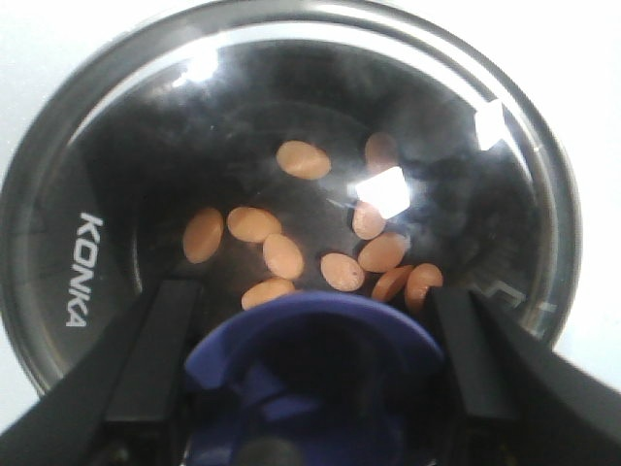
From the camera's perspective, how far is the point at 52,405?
7.1 cm

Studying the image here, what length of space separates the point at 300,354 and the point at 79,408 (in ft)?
0.133

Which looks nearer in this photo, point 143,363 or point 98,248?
point 143,363

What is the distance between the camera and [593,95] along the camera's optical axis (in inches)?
9.18

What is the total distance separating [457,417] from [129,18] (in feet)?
0.684

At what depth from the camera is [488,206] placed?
18.6 centimetres

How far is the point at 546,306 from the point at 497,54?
4.75 inches

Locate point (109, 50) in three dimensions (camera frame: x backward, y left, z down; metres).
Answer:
(-0.155, 0.065, -0.052)

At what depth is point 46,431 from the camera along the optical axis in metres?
0.066

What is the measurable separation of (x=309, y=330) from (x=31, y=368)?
0.342ft

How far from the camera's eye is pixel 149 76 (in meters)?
0.164

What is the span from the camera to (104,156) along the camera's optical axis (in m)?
0.170

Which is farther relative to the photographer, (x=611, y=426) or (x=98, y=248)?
(x=98, y=248)

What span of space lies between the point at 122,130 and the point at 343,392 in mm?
123

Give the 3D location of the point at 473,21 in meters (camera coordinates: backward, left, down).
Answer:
(-0.223, -0.075, -0.088)

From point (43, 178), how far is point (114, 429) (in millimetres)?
108

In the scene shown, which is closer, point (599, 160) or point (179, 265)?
point (179, 265)

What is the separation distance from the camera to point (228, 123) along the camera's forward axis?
185mm

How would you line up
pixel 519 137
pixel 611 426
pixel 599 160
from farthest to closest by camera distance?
pixel 599 160
pixel 519 137
pixel 611 426

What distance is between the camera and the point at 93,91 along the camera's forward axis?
0.157 meters

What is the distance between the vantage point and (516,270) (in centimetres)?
17.9

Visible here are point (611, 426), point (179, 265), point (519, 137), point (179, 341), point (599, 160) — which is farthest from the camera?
point (599, 160)

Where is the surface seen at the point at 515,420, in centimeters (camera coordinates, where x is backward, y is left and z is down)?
(-7.7, -3.3, 3.4)
